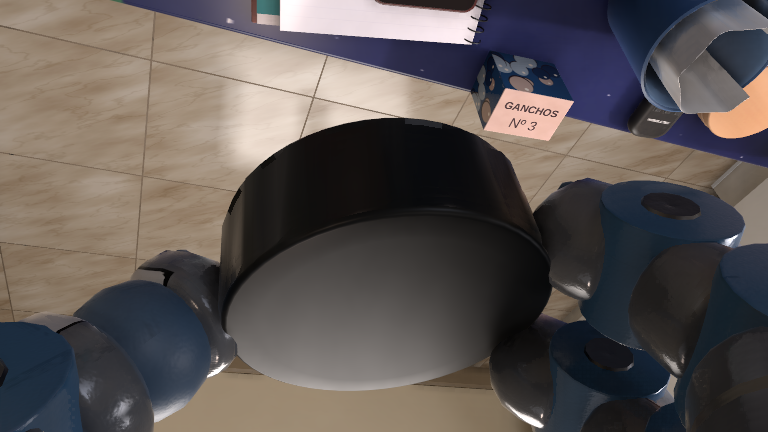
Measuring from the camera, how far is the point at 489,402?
8.193 ft

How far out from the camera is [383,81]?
1.37 m

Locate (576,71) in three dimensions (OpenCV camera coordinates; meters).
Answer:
(0.158, -0.119, 0.467)

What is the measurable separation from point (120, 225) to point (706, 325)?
1766mm

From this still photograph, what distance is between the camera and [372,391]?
2334mm

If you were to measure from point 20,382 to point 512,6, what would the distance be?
0.41m

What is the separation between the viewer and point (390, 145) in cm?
8.9

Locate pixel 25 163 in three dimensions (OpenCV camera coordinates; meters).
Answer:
(-0.909, -0.133, 1.440)

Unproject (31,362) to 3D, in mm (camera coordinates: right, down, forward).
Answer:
(-47, 19, 75)

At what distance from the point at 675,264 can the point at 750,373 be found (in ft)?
0.07

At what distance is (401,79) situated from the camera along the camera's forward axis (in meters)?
1.37

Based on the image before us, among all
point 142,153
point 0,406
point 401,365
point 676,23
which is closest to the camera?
point 0,406

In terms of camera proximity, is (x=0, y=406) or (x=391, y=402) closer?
(x=0, y=406)

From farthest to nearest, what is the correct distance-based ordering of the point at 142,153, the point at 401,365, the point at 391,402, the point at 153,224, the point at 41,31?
the point at 391,402 → the point at 153,224 → the point at 142,153 → the point at 41,31 → the point at 401,365

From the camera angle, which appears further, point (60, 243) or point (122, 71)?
point (60, 243)

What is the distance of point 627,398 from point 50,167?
1639 mm

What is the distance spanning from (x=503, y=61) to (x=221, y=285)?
383 mm

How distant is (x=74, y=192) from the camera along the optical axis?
1.53 metres

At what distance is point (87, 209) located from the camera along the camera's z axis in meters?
1.58

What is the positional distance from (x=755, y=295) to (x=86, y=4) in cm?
133.6

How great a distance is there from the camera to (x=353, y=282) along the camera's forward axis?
0.301ft

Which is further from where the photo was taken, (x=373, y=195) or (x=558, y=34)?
(x=558, y=34)

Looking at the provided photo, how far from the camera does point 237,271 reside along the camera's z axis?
91mm
